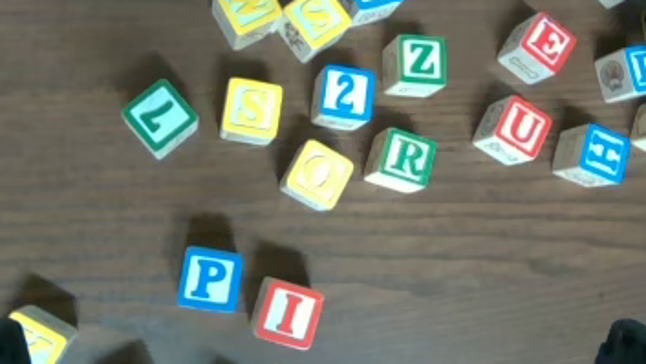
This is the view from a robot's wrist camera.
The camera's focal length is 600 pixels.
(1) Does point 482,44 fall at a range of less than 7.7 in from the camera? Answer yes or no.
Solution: no
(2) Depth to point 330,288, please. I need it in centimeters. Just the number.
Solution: 35.6
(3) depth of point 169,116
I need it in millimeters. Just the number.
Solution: 314
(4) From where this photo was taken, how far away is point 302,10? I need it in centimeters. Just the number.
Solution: 33.7
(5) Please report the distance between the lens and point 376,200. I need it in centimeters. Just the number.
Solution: 36.7
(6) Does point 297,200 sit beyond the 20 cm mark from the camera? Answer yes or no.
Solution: yes
